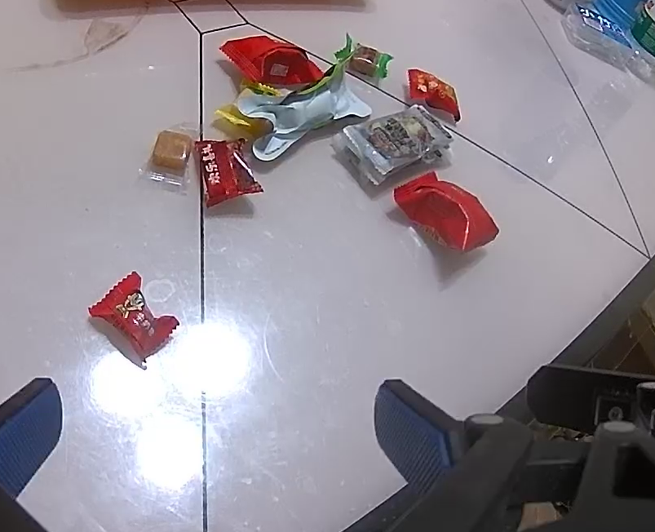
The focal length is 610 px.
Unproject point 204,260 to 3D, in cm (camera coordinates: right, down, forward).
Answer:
(-6.9, -0.3, 33.8)

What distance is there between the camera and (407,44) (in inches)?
20.49

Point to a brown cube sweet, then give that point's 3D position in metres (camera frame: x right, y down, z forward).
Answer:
(171, 153), at (-0.092, -0.067, 0.350)

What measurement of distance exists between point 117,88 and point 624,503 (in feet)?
1.28

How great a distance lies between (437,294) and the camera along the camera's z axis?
0.38m

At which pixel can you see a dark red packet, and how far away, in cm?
(227, 171), 35.7 cm

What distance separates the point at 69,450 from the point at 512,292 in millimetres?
295

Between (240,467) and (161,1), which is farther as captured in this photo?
(161,1)

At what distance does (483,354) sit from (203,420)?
7.01 inches

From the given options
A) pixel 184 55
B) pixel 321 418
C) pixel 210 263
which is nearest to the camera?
pixel 321 418

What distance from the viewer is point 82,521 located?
245 mm

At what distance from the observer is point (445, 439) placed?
4.16 inches

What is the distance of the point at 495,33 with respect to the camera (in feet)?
1.94

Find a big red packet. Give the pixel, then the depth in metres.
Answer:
(447, 212), 0.384 metres

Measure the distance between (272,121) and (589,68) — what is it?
44.6cm

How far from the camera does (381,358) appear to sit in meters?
0.34

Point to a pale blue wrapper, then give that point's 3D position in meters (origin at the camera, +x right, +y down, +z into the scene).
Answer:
[300,114], at (-0.016, -0.099, 0.393)

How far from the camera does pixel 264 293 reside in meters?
0.34

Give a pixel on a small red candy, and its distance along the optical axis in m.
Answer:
[133,316], 0.285 m

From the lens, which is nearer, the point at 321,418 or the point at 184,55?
the point at 321,418

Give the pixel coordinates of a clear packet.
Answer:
(394,141)

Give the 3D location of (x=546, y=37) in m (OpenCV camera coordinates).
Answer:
(0.258, -0.252, 0.629)

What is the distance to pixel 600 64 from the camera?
643mm
